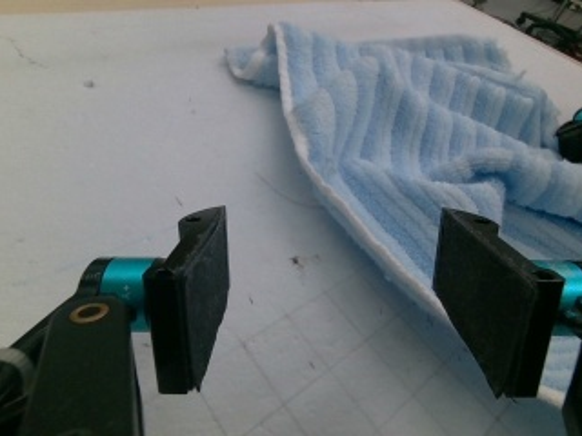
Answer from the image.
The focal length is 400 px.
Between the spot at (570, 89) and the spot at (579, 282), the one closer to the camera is the spot at (579, 282).
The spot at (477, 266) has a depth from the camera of 8.2 cm.
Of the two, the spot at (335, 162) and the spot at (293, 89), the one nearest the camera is the spot at (335, 162).
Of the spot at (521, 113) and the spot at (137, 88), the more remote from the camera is the spot at (521, 113).
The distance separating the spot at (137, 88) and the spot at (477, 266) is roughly 21.0 cm.
